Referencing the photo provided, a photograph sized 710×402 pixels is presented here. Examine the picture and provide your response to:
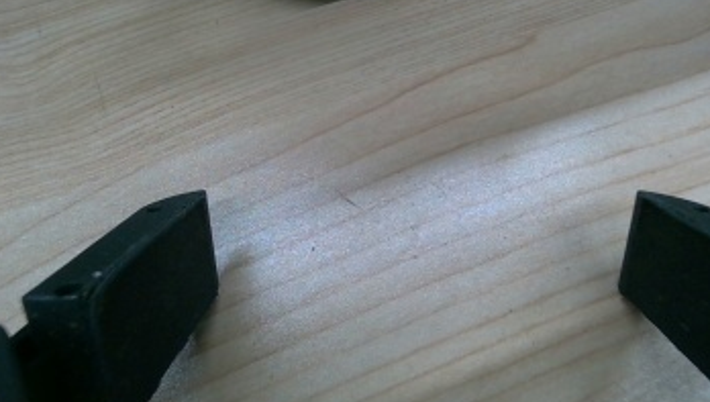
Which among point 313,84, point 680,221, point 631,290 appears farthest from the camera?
point 313,84

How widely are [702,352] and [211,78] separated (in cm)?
12.3

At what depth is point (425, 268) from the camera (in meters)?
0.10

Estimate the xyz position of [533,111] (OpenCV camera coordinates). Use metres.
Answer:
(0.048, -0.024, 0.115)

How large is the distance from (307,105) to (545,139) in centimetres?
6.3

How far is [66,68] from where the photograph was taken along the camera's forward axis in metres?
0.13

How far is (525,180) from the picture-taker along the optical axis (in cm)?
10.7

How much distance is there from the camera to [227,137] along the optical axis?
0.377 ft

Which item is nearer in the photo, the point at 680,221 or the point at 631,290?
the point at 680,221

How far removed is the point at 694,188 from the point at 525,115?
0.04m

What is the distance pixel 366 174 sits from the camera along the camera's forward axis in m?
0.11

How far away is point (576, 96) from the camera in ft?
0.38

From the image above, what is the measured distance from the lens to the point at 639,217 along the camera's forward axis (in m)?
0.07

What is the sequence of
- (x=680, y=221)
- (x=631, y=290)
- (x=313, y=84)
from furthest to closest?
1. (x=313, y=84)
2. (x=631, y=290)
3. (x=680, y=221)

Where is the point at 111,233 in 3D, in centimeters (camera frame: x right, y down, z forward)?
(-3.9, 0.5, 7.3)

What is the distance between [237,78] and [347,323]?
0.240ft

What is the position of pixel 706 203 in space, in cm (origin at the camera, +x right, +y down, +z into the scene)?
(8.5, 0.1, 10.3)

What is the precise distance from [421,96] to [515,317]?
61 mm

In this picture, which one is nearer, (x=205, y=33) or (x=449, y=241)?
(x=449, y=241)

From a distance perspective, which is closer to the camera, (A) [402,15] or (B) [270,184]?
(B) [270,184]

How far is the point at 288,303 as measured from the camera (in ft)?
0.32

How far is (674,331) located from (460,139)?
0.06m

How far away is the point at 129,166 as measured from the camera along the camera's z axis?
0.11 m
